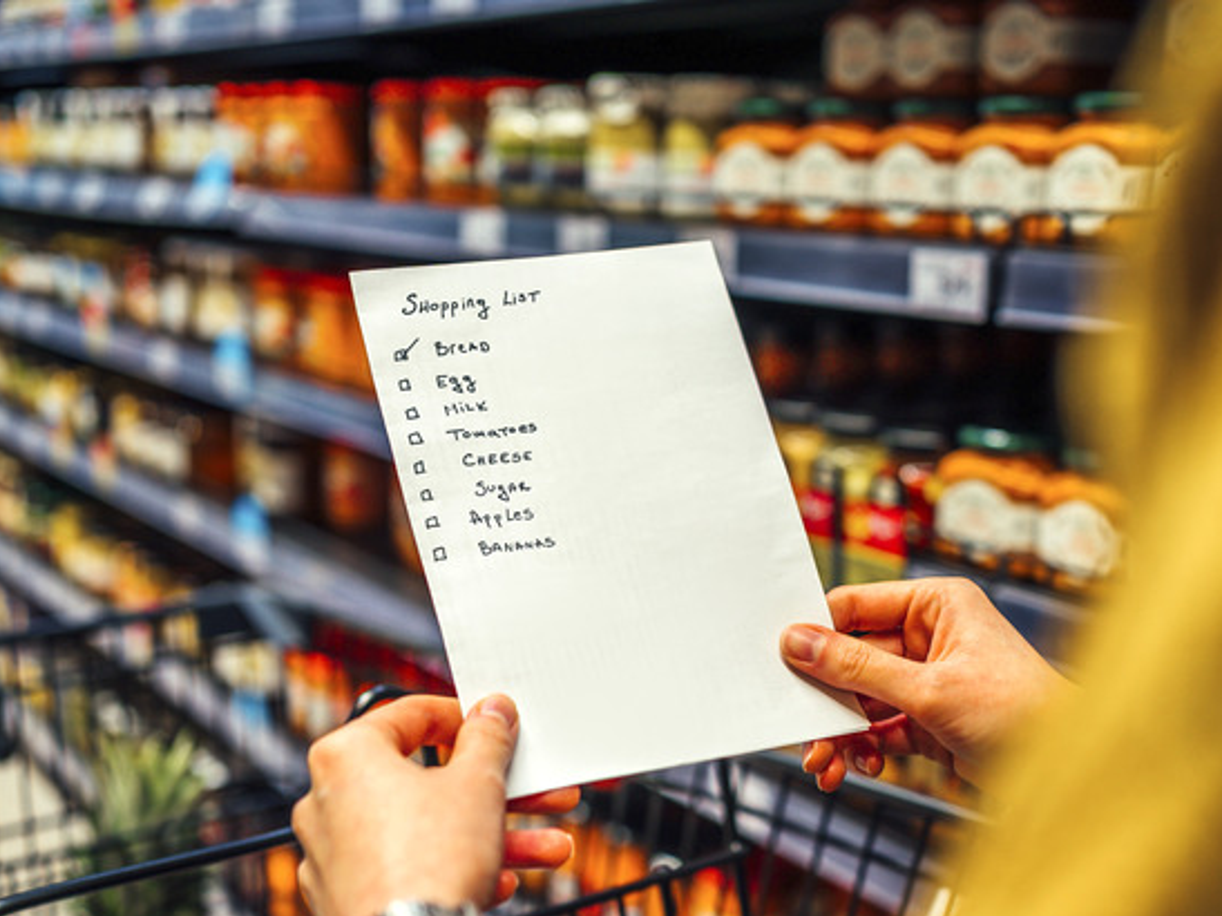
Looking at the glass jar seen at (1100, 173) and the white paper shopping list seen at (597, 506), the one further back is the glass jar.
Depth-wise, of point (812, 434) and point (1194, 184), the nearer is point (1194, 184).
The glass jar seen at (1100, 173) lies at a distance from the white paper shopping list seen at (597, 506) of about 0.71 metres.
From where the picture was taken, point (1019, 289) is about 1.38 metres away.
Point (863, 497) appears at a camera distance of 1.62 metres.
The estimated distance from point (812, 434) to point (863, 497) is 0.11 metres.
